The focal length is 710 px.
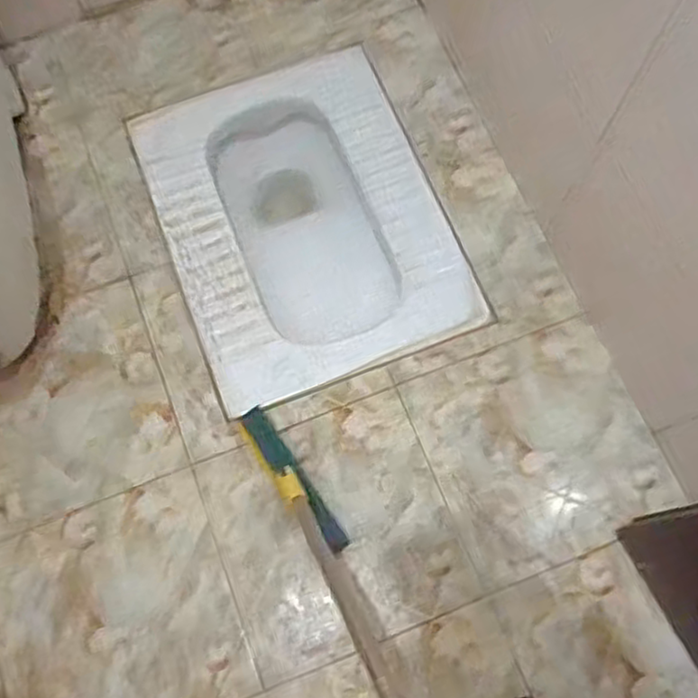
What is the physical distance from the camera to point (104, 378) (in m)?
0.998

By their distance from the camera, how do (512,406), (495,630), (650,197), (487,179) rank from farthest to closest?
1. (487,179)
2. (512,406)
3. (495,630)
4. (650,197)

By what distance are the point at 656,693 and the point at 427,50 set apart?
1015 mm

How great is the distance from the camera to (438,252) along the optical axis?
3.524ft

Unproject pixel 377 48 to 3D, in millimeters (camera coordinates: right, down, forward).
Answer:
(48, -510, 1198)

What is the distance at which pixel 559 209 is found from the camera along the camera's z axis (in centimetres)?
99.9

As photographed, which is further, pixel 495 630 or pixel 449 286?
pixel 449 286

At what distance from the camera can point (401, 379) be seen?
1003 mm

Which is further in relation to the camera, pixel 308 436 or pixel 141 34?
pixel 141 34

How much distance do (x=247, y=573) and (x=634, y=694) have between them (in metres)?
0.500

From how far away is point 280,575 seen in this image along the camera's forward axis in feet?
2.973

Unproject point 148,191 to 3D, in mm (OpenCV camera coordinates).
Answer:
(-313, -246, 1104)

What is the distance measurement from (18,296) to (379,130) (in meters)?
0.604

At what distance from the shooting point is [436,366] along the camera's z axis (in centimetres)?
101.6

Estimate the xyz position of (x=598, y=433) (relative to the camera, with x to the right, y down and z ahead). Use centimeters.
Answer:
(34.6, 11.7, 98.0)

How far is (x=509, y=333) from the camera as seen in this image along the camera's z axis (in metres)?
1.013

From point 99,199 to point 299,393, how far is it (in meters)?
0.454

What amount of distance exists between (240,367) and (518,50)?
1.895 feet

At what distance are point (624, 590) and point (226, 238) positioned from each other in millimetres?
742

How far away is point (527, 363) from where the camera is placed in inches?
39.40

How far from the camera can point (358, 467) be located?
95.4cm

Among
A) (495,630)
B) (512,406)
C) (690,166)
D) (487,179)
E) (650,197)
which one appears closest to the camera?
(690,166)

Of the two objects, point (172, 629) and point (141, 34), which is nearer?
point (172, 629)
